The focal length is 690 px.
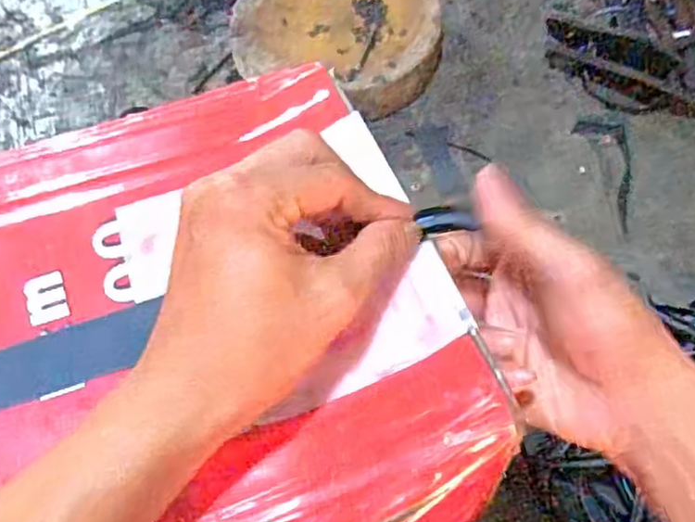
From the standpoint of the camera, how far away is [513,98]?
43.06 inches

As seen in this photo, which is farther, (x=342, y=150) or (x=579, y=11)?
(x=579, y=11)

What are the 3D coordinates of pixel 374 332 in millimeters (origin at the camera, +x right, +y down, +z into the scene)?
(12, 31, 305)

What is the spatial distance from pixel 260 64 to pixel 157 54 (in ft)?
0.772

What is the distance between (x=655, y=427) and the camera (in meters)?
0.310

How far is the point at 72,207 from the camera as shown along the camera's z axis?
34.9cm

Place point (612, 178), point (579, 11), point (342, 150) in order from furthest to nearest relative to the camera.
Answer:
point (579, 11), point (612, 178), point (342, 150)

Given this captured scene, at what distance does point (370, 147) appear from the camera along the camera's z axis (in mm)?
343

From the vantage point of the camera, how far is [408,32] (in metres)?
1.095

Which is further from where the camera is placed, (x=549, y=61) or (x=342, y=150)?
(x=549, y=61)

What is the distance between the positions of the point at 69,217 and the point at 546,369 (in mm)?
249

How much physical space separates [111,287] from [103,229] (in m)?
0.033

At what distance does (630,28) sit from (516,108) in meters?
0.270

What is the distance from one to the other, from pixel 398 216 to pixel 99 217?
0.155 meters

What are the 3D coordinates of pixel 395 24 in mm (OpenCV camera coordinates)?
(77, -382, 1111)

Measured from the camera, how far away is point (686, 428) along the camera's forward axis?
308 millimetres

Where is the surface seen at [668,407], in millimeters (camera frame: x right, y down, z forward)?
(141, 64, 308)

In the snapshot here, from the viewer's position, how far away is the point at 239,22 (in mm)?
1174

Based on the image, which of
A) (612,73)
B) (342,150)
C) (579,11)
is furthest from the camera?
(579,11)

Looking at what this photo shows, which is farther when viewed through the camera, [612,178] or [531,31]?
[531,31]

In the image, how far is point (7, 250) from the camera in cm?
33.6

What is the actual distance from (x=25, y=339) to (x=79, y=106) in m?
0.901

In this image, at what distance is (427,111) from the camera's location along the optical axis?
1.077 metres
